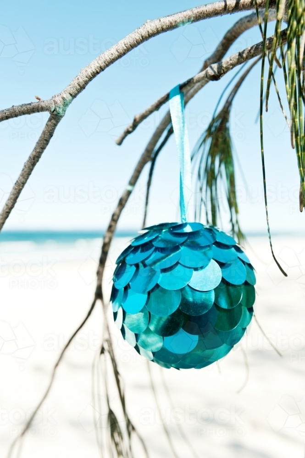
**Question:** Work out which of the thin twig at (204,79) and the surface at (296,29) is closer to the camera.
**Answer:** the surface at (296,29)

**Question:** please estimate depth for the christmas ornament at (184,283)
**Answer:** 0.362 m

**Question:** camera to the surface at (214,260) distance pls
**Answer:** 0.372 m

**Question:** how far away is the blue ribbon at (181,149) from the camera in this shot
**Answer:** 0.396 m

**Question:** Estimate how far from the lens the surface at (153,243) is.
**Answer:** 0.378 m

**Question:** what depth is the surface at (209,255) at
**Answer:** 0.372 m

